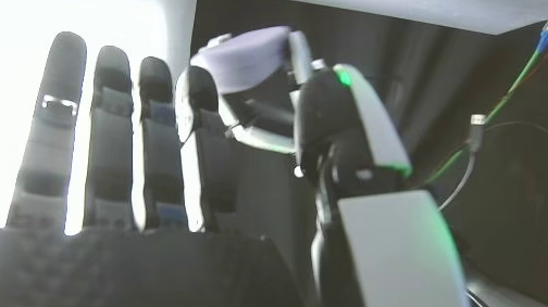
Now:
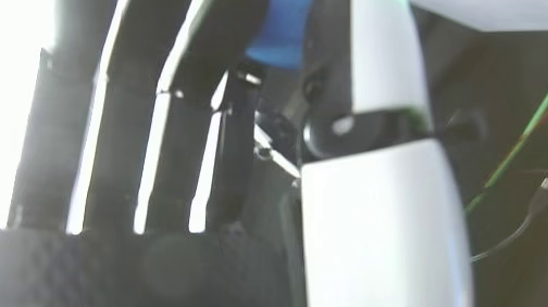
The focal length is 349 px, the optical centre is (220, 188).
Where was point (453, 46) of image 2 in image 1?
[474, 48]
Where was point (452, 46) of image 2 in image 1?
[473, 48]
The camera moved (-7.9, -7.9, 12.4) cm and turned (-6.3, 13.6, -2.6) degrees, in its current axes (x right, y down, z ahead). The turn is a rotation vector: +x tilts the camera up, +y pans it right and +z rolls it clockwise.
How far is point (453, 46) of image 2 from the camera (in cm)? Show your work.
Match in image 1: (474, 48)
Lens distortion: too large to triangulate
Estimated depth ≈ 65.0 cm
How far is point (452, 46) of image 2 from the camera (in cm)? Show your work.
Match in image 1: (473, 48)
Lens distortion: too large to triangulate
Estimated depth ≈ 65.0 cm
